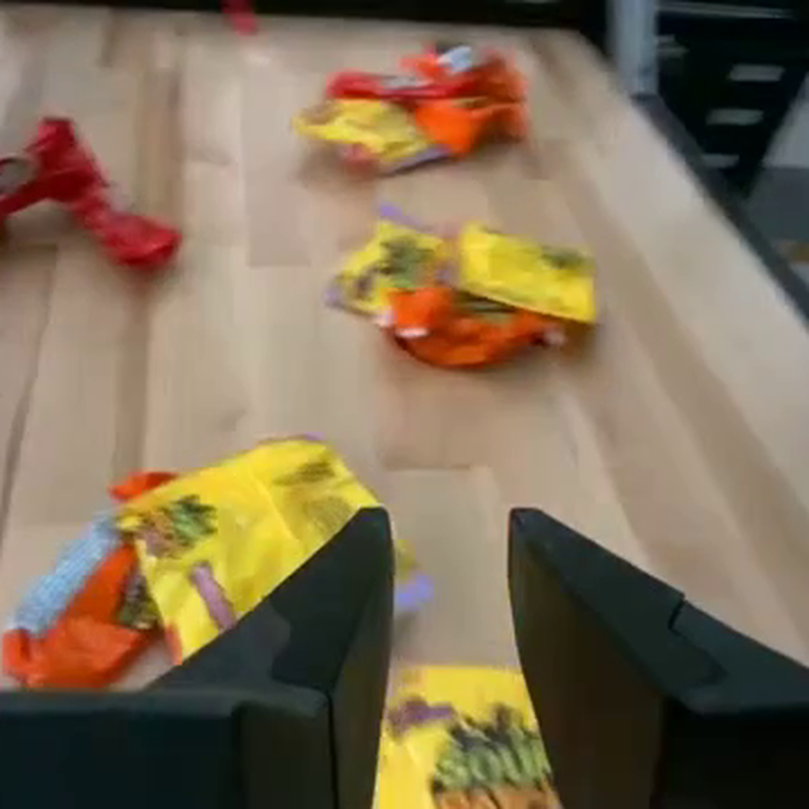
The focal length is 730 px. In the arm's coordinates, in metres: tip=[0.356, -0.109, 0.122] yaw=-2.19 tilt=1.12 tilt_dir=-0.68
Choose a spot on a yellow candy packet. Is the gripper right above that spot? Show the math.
Yellow candy packet: at (526, 273)
Spot straight below the gripper: (365, 796)
Error right in the image ≈ 0.070 m
Error up in the image ≈ 0.227 m
Image right, in the arm's axes = (cos(yaw), sin(yaw)) = (cos(-2.19), sin(-2.19)) = (-0.580, -0.814)
Image up, in the arm's axes = (-sin(yaw), cos(yaw)) = (0.814, -0.580)
Move = error right × image right + error up × image up = 0.070 × (-0.580, -0.814) + 0.227 × (0.814, -0.580) = (0.144, -0.189) m
Goal = tip + move = (0.356, -0.109) + (0.144, -0.189) = (0.500, -0.298) m
Length of the move = √(0.144² + (-0.189)²) = 0.238 m
Lined up (within 0.02 m)? 0.238 ≥ 0.02, so no
